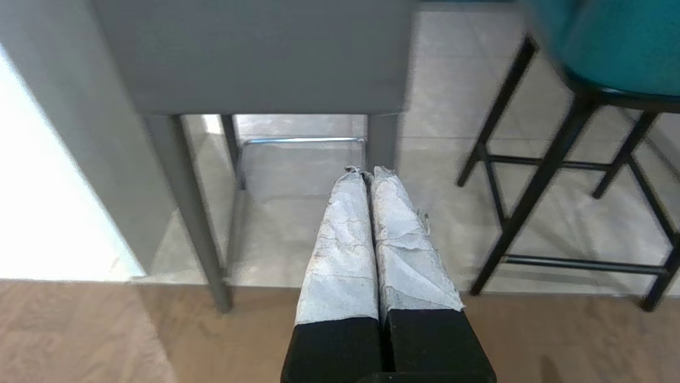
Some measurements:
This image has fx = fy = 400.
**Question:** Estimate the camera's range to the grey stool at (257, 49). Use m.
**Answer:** 0.484m

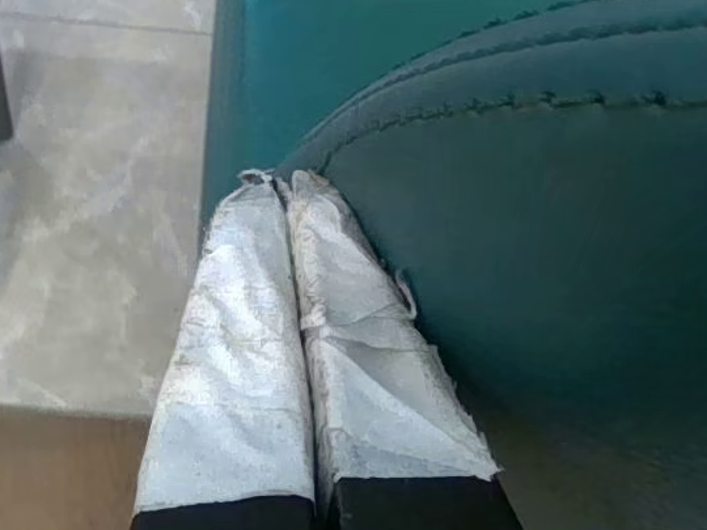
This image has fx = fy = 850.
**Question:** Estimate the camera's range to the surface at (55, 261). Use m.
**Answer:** 0.969m

